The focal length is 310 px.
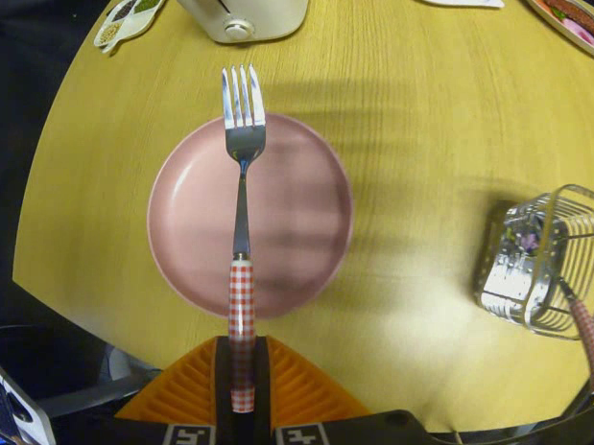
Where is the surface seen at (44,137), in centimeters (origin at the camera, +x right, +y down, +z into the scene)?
(-45.6, -18.4, 42.1)

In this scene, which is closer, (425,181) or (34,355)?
(425,181)

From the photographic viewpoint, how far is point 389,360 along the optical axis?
23.6 centimetres

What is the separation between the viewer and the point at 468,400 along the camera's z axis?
0.207 m

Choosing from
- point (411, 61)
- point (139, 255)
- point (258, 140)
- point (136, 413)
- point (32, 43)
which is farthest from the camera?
point (32, 43)

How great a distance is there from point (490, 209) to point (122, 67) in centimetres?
53.6

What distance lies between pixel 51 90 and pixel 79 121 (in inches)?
18.84

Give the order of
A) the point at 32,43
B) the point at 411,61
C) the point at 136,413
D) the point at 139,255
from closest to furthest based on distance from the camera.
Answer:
the point at 136,413 → the point at 411,61 → the point at 139,255 → the point at 32,43

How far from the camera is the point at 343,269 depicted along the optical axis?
261 mm

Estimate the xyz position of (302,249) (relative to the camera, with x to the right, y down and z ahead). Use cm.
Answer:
(0.5, 2.6, 26.5)

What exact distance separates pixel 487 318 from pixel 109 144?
48.9 cm

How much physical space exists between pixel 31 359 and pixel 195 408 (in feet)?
4.046

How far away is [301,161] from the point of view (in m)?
0.278

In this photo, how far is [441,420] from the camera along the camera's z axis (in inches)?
8.22

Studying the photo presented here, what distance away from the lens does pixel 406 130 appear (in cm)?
26.7

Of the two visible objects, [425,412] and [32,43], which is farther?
[32,43]

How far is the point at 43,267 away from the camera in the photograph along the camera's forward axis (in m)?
0.370

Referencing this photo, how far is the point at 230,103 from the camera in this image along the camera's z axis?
0.152 m

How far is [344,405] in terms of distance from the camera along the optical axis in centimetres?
8.3

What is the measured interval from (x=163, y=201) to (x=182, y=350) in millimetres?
180

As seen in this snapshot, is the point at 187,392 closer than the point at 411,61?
Yes

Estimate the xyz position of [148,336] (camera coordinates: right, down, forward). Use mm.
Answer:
(-160, 147, 300)

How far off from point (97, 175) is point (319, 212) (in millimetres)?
306
